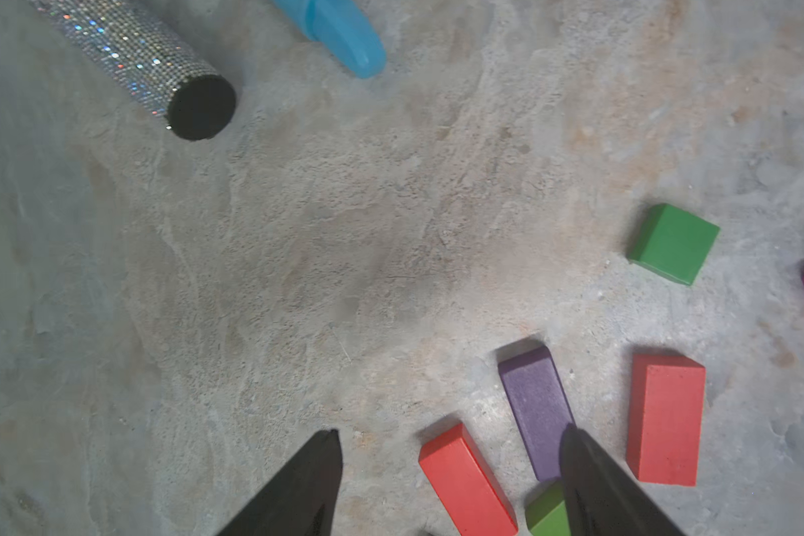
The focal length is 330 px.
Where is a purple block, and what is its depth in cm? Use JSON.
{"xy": [529, 375], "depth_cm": 17.3}
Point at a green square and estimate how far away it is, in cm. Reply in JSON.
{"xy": [676, 240], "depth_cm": 16.3}
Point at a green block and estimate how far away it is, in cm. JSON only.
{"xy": [546, 514], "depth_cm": 17.9}
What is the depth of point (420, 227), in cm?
18.6
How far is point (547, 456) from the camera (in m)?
0.175
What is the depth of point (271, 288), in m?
0.195
